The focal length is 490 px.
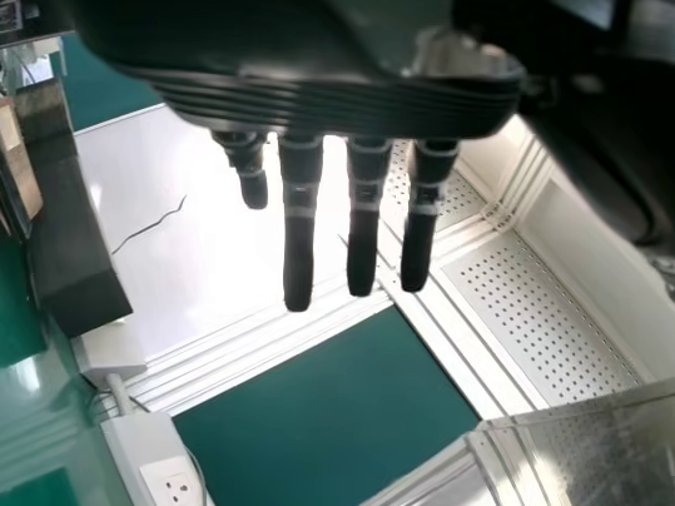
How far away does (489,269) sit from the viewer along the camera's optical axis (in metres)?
0.981

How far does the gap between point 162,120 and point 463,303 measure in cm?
82.2

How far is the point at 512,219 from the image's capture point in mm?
1055

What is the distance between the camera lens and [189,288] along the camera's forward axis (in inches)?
33.66

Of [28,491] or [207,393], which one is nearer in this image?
[28,491]

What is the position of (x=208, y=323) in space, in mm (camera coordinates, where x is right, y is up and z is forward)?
(-222, -123, 819)

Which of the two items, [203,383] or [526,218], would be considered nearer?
[203,383]

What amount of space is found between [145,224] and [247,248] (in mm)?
215

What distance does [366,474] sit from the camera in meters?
0.697

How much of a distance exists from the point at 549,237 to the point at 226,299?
0.676m

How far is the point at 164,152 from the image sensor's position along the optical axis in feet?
3.477

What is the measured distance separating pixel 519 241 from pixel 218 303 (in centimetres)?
65.6

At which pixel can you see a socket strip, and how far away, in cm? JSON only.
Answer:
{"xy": [172, 481], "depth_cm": 59.8}

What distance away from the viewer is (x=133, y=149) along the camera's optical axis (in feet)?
3.450

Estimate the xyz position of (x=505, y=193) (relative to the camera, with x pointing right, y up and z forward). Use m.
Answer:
(0.375, 0.132, 1.047)

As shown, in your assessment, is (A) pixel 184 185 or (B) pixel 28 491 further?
(A) pixel 184 185

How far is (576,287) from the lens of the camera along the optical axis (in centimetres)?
96.0

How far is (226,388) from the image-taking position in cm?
75.1
